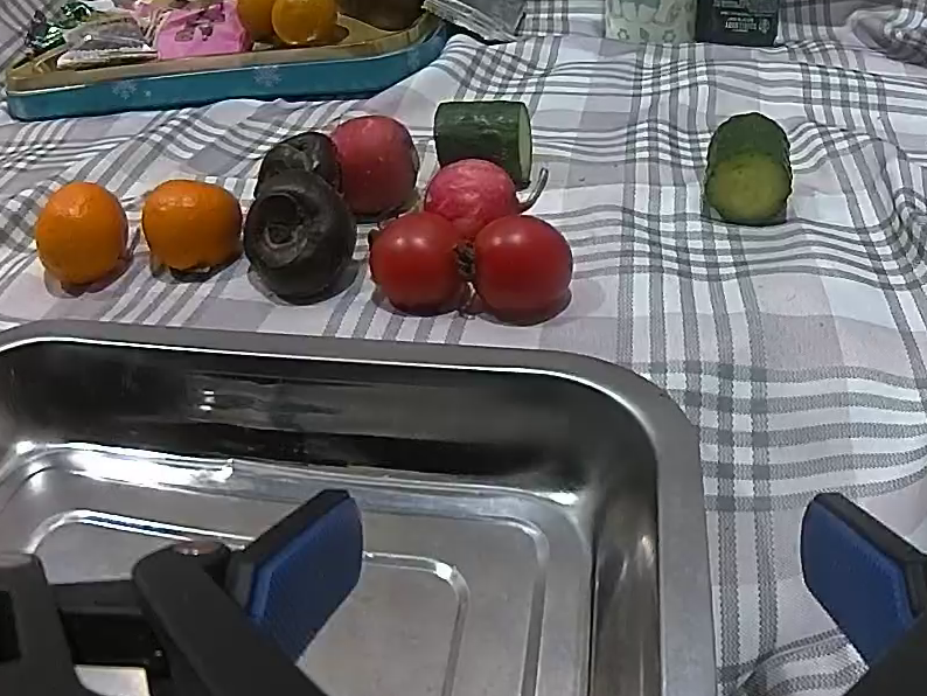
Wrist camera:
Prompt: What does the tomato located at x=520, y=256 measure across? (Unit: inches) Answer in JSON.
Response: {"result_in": 1.3}

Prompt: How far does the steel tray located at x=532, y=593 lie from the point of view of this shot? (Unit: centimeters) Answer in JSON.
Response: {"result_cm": 21.9}

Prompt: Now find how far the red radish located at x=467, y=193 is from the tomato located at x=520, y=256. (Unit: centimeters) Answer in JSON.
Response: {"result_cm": 4.0}

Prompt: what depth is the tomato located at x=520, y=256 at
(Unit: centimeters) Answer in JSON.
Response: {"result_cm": 28.4}

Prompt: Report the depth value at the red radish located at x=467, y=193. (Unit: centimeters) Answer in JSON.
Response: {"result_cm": 30.8}

